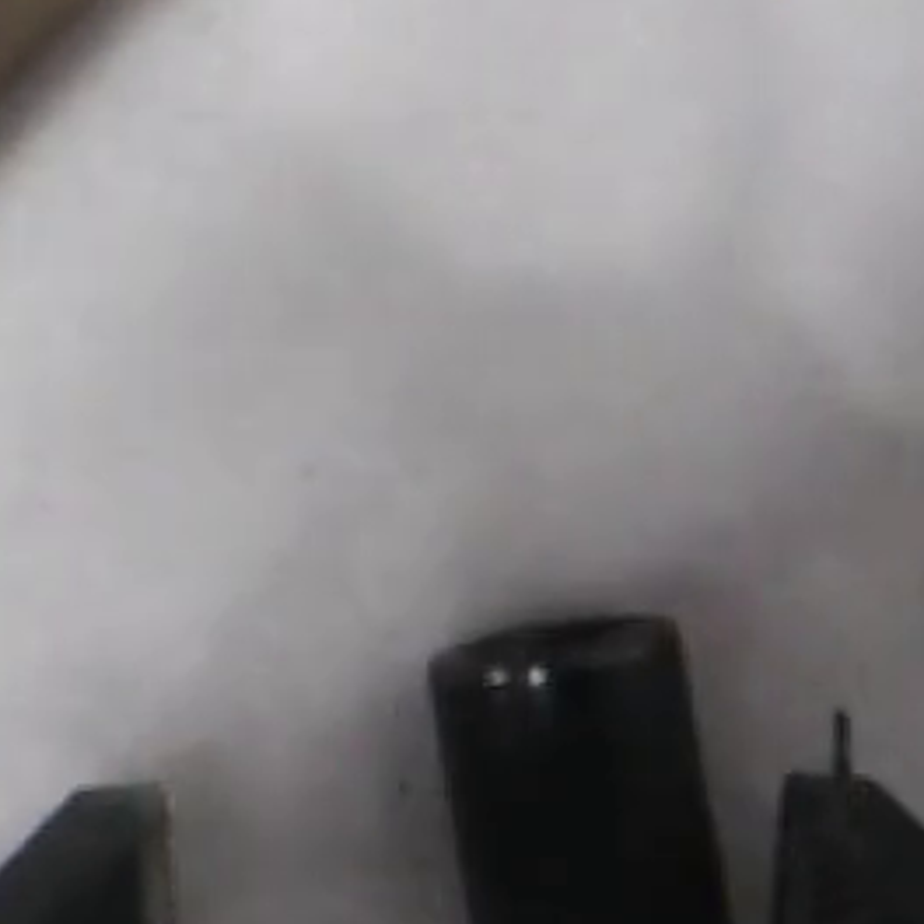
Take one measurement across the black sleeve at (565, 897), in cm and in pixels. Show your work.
True span: about 1.8 cm
Edge pixels: (466, 916), (721, 869)
Span in the image = sqrt((721 - 466)^2 + (916 - 869)^2) = 259 px
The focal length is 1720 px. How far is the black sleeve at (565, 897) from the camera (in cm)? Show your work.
Depth = focal length * true span / span in the image = 1720 * 1.8 / 259 = 12.0 cm
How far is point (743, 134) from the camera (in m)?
0.13
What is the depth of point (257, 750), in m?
0.13
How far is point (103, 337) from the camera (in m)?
0.13
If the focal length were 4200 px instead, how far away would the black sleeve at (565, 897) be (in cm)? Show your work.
Depth = focal length * true span / span in the image = 4200 * 1.8 / 259 = 29.2 cm
